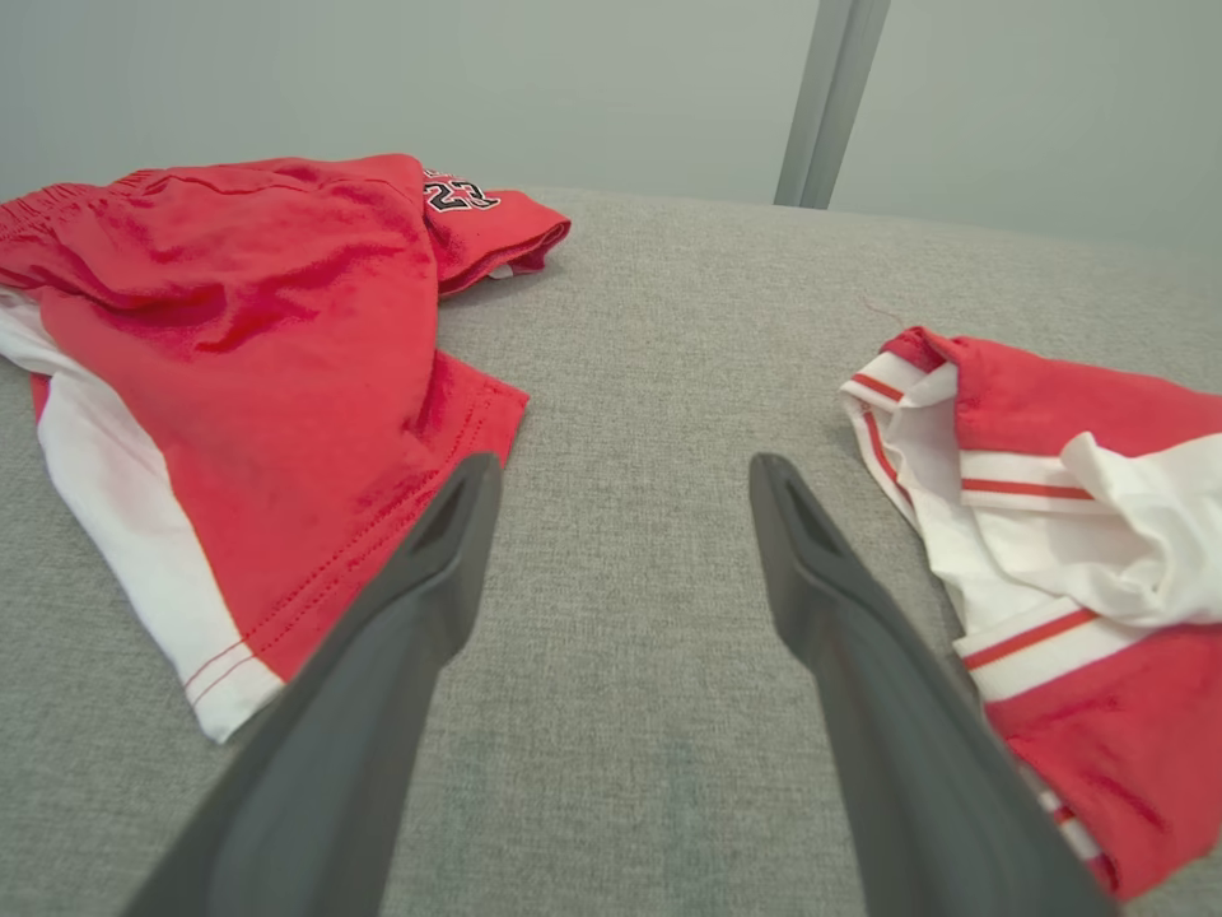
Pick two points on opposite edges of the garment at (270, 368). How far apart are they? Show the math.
Real size ≈ 21.9 cm
Endpoints: (62, 496), (539, 205)
Size in the image = √((539 − 62)² + (496 − 205)²) = 559 px
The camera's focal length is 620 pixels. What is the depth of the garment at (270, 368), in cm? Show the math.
Distance = focal length × real size / size in the image = 620 × 21.9 / 559 = 24.3 cm
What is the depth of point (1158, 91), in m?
0.644
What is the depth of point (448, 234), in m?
0.276
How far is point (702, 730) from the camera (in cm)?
15.5
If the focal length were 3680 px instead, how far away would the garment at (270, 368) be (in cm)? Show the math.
Distance = focal length × real size / size in the image = 3680 × 21.9 / 559 = 144.2 cm
